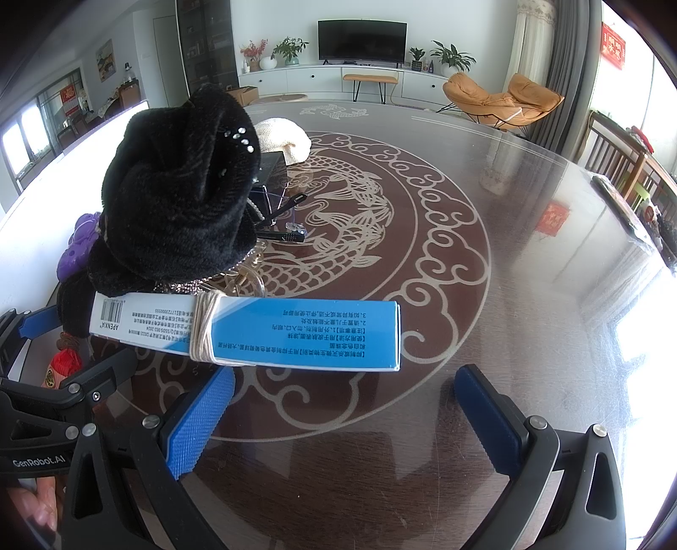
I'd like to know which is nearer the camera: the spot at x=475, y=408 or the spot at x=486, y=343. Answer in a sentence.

The closer one is the spot at x=475, y=408.

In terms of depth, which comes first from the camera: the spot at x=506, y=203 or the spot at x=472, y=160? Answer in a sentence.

The spot at x=506, y=203 is nearer.

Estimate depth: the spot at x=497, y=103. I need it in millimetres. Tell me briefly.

Close to 1103mm.

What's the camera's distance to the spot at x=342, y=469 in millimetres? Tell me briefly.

Depth: 90mm.

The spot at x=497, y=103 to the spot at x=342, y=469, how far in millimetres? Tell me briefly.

About 1884mm.

